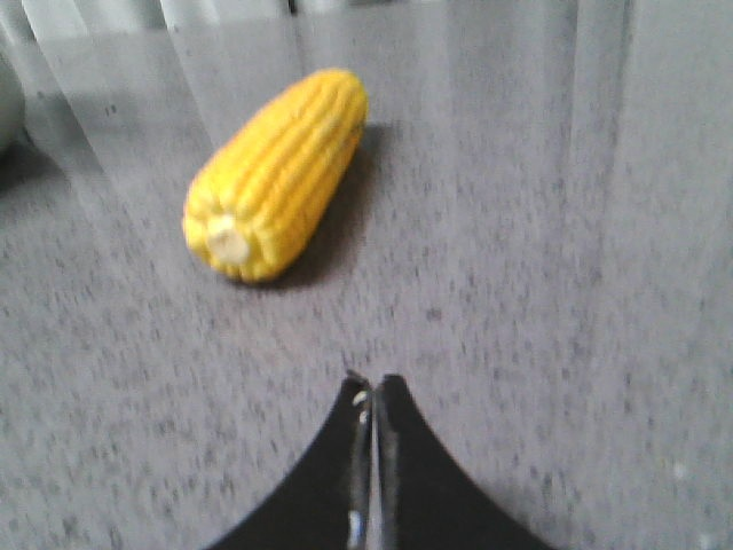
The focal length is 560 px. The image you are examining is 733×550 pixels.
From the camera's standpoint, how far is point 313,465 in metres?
0.082

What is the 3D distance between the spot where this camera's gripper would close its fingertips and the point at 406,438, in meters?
0.030

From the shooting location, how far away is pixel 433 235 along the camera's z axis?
246mm

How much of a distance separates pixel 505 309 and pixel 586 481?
69 mm

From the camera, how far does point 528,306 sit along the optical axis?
0.202 metres

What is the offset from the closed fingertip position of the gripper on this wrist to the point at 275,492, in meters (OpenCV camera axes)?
(-0.014, -0.001, -0.041)

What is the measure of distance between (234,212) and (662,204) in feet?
0.588

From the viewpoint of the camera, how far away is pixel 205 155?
0.349 metres

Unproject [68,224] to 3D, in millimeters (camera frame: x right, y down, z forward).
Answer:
(-161, -21, 300)

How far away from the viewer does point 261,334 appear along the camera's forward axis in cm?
20.9

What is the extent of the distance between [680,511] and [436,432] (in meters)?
0.063

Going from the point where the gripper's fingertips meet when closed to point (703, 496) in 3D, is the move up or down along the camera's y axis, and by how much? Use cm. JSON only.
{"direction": "down", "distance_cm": 2.6}

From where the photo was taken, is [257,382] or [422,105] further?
[422,105]

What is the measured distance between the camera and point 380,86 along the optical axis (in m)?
0.409

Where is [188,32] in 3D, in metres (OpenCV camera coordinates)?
(-0.203, -0.256, 0.627)

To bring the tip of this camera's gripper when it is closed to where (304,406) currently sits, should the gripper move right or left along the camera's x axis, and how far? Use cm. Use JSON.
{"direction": "left", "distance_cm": 2.2}

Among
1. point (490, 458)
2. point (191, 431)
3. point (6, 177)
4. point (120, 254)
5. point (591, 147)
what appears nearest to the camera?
point (490, 458)

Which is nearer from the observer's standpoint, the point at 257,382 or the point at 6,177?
the point at 257,382

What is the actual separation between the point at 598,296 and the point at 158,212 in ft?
0.719

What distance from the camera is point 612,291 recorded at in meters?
0.203

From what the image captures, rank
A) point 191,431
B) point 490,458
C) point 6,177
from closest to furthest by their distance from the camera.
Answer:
point 490,458, point 191,431, point 6,177

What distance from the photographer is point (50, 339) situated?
223 mm

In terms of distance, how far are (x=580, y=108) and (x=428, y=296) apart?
0.614ft

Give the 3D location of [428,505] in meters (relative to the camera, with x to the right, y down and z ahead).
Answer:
(0.007, 0.031, 0.071)

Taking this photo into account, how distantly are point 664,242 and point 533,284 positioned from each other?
5.7 cm

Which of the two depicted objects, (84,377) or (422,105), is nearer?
(84,377)

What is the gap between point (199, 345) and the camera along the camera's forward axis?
209 mm
